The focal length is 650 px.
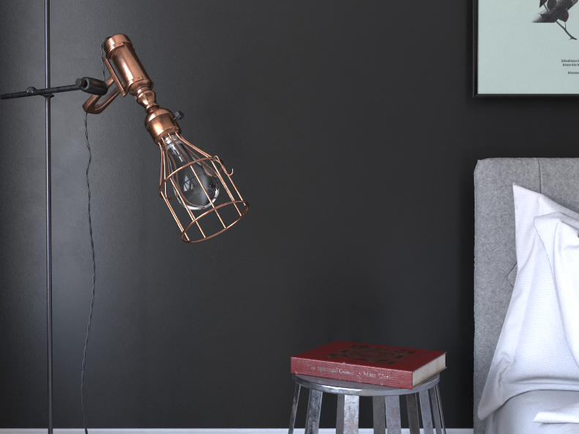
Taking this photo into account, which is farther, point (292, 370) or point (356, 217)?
point (356, 217)

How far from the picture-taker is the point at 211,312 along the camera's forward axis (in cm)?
235

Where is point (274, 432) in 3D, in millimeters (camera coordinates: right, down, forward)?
(-53, 782, 2333)

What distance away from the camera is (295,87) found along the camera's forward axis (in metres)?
2.35

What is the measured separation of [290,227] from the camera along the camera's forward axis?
92.3 inches

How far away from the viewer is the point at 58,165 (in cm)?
237

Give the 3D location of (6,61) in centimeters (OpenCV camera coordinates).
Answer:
(-102, -56, 237)

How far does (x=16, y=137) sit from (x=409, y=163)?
1.42m

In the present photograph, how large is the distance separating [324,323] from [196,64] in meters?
1.04

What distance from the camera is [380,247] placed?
2335mm

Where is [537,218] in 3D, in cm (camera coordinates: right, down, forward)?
(79, 0, 203)

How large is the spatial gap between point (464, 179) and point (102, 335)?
143 cm

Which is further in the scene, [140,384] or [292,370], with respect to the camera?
[140,384]

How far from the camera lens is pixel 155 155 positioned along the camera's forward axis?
236 centimetres

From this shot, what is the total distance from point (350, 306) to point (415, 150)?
61 cm

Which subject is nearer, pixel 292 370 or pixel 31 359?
pixel 292 370

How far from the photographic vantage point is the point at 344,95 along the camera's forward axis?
234 centimetres

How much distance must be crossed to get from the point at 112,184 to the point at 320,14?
3.17 ft

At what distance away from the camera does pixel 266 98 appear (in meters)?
2.35

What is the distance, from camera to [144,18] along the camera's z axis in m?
2.36

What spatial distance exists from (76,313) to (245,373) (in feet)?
2.14
